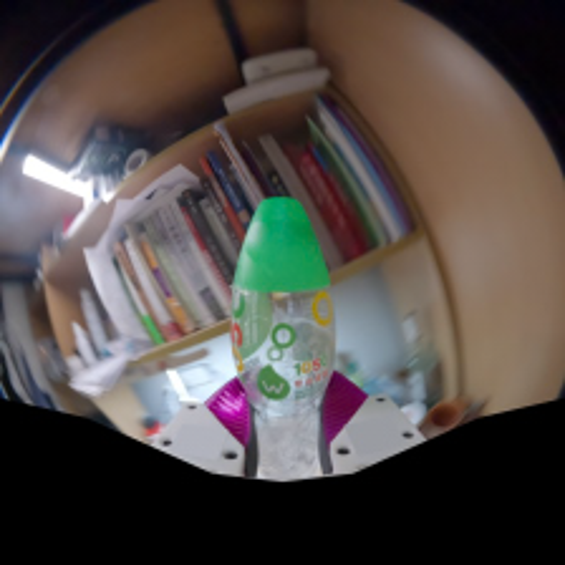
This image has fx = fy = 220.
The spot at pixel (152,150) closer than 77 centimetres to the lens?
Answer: Yes
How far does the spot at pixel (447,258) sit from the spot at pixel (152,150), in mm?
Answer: 657 millimetres
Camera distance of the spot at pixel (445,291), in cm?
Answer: 31.2 centimetres
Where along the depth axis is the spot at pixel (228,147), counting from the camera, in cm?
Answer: 32.5 centimetres
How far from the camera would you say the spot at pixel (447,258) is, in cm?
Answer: 29.3 centimetres
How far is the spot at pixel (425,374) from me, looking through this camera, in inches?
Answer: 14.8 inches
